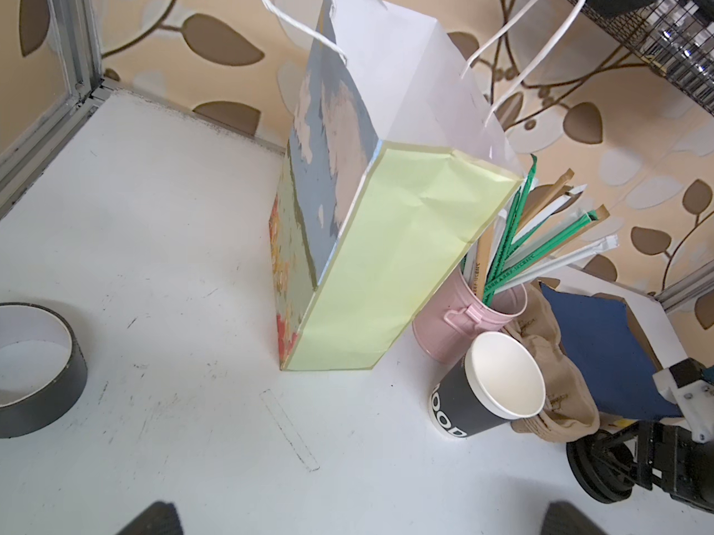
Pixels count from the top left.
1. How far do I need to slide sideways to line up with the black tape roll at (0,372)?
Left: 29.5 cm
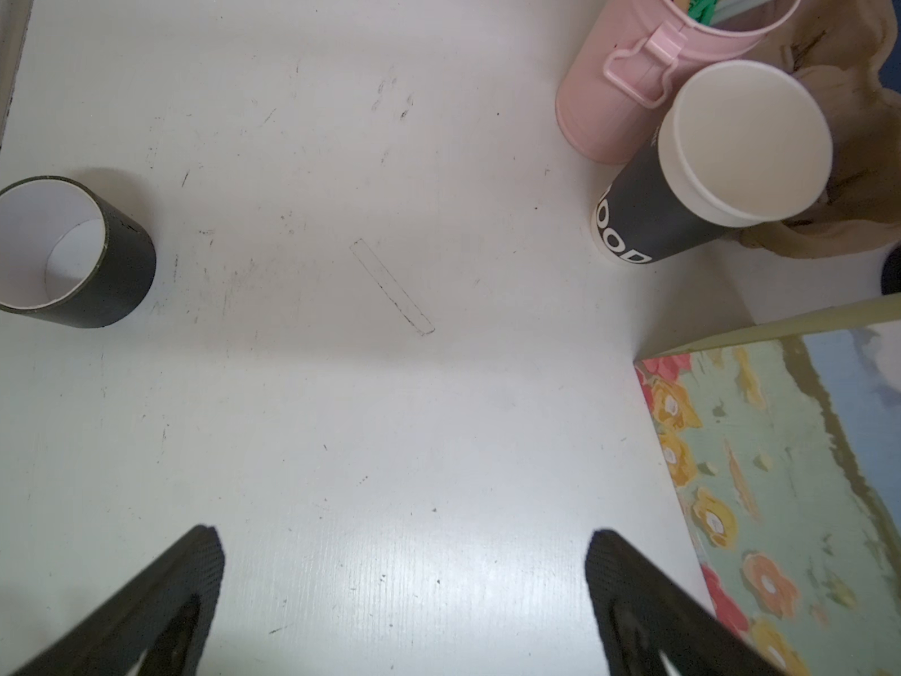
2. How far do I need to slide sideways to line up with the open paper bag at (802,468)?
Right: 19.9 cm
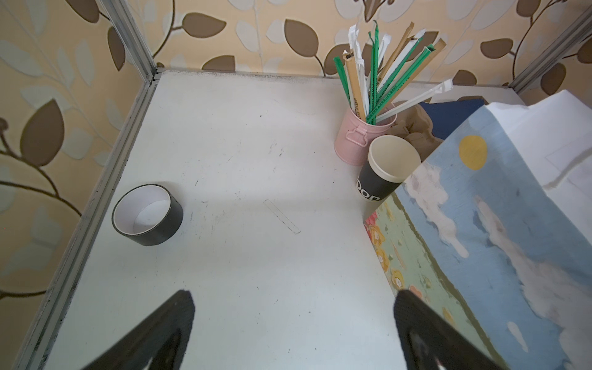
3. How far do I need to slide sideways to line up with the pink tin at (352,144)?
Right: 12.5 cm
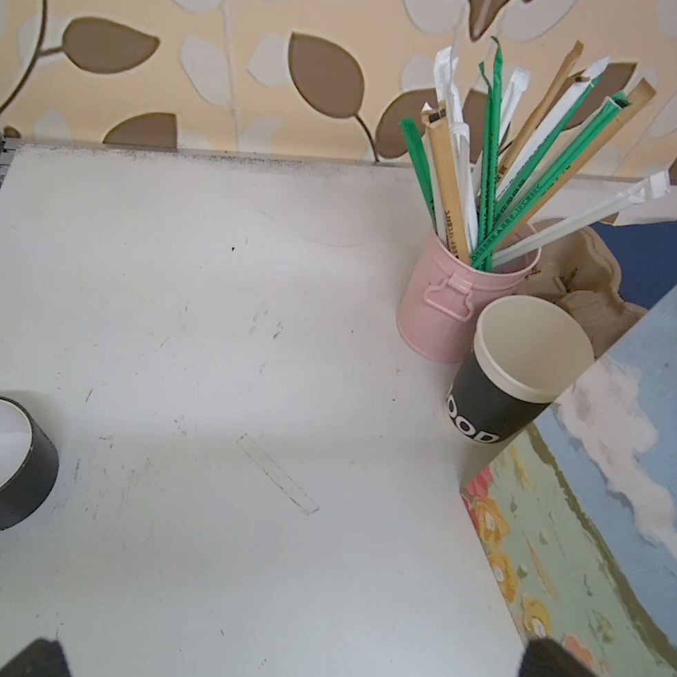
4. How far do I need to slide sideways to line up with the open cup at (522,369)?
Right: 17.0 cm
